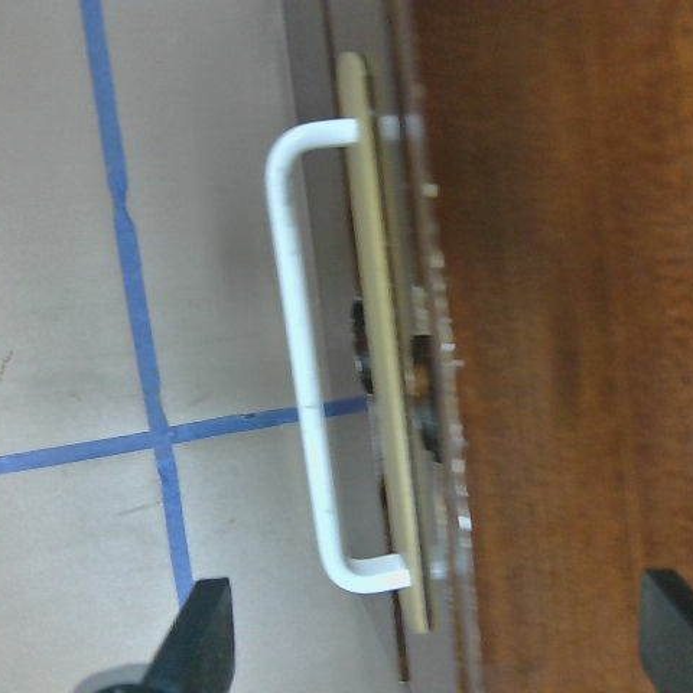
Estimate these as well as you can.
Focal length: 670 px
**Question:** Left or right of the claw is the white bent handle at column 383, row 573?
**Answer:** Hmm, left.

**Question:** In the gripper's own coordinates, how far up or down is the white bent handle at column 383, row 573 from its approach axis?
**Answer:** The gripper should go 32 mm down.

